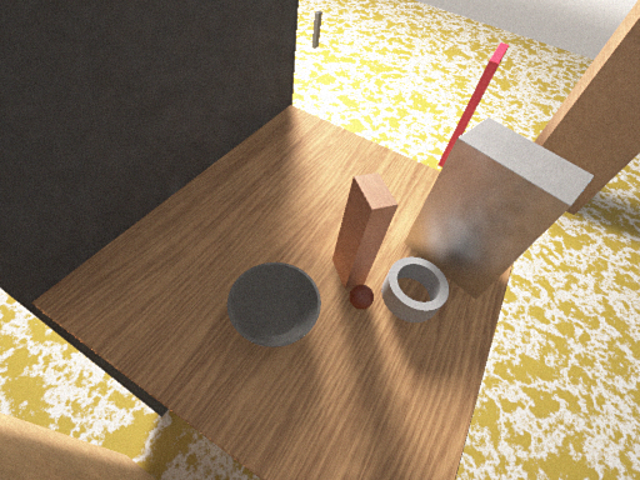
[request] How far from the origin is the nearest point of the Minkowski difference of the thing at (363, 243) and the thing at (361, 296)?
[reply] ~11 mm
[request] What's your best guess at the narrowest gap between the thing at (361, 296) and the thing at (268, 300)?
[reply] ~60 mm
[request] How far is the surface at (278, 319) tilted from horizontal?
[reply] ~0°
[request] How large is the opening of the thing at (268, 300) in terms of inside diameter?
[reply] ~135 mm
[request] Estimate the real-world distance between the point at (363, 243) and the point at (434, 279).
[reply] ~182 mm
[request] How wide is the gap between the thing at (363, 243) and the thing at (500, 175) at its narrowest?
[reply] ~119 mm
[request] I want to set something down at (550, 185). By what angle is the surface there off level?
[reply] ~1°
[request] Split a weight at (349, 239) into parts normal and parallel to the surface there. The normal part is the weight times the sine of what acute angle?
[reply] ~0°
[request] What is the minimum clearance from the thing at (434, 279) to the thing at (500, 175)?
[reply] ~37 mm
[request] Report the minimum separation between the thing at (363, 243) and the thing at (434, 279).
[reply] ~33 mm
